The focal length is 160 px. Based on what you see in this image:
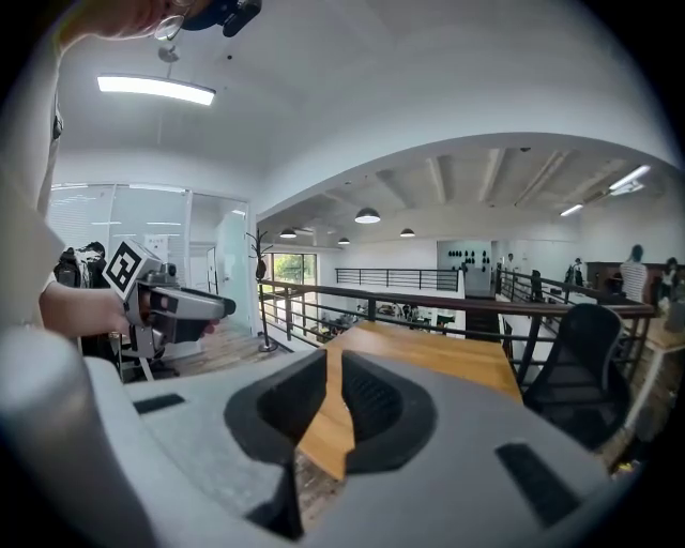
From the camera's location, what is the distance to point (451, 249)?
5.848 m

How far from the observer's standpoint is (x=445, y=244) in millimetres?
5901

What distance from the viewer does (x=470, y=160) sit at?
8.945 ft

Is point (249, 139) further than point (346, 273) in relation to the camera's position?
No

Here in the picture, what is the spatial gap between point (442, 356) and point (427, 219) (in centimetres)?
618.3

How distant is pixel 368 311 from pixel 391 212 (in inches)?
227.17

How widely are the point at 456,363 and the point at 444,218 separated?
627.6 cm

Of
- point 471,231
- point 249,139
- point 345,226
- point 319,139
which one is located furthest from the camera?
point 345,226

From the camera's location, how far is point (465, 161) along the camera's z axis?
9.289 feet

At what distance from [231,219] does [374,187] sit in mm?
3878

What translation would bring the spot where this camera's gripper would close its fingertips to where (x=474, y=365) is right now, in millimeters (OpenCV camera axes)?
(679, 404, 469)

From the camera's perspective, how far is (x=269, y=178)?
2334 mm

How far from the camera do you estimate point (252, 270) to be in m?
2.422

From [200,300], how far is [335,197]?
532.4 cm

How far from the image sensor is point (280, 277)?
647.0 centimetres

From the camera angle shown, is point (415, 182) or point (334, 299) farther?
point (334, 299)

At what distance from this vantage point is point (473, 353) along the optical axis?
0.664m

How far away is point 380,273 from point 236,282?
5.516 m

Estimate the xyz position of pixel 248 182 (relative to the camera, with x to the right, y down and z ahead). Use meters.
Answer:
(-1.477, -1.505, 2.321)

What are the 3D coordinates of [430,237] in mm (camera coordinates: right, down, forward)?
(3583, -1320, 5561)

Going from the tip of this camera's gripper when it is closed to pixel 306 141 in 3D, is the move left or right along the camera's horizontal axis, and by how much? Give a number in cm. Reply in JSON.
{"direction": "left", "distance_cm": 38.6}

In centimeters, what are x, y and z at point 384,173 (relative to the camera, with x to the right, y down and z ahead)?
(126.0, -256.1, 375.2)

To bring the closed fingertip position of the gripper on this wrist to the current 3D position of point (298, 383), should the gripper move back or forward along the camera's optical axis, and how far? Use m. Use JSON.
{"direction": "back", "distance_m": 0.032}

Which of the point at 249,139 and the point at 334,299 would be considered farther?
the point at 334,299

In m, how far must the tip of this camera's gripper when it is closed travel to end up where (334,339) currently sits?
0.953

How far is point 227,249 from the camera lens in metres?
2.777

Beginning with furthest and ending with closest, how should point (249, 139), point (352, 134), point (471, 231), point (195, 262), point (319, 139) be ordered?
point (471, 231) → point (195, 262) → point (249, 139) → point (319, 139) → point (352, 134)
